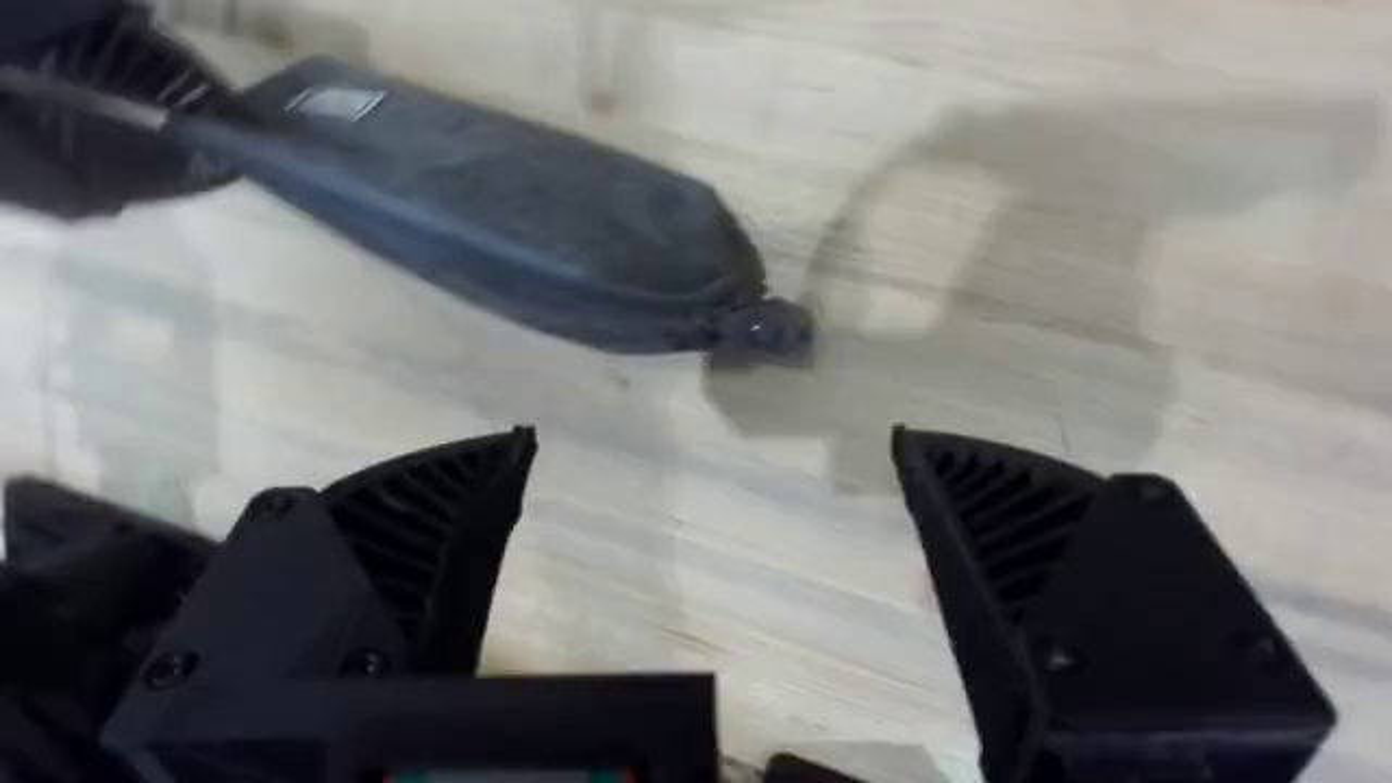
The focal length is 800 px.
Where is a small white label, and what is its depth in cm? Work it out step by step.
Position in the image: (331, 101)
Endpoints: (295, 99), (375, 106)
Span in the image = sqrt((375 - 295)^2 + (106 - 99)^2) = 80 px
Physical span ≈ 3.3 cm
Depth = focal length * physical span / span in the image = 800 * 3.3 / 80 = 33.0 cm
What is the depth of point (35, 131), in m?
0.266
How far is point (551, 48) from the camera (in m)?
0.361
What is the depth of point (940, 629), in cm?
37.7
